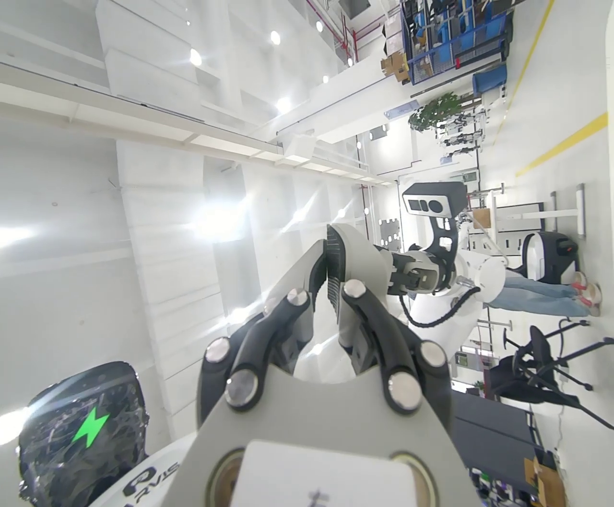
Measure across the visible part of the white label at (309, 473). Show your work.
True span ~ 3.7 cm
Endpoints: (239, 473), (412, 473)
Apparent span = 412 - 239 = 173 px
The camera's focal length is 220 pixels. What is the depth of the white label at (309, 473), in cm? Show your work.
Distance from the camera = focal length * true span / apparent span = 220 * 3.7 / 173 = 4.7 cm
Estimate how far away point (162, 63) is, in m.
3.544
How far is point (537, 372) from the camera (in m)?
1.849
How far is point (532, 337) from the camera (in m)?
2.087
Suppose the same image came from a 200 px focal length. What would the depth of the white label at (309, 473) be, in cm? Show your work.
Distance from the camera = focal length * true span / apparent span = 200 * 3.7 / 173 = 4.3 cm
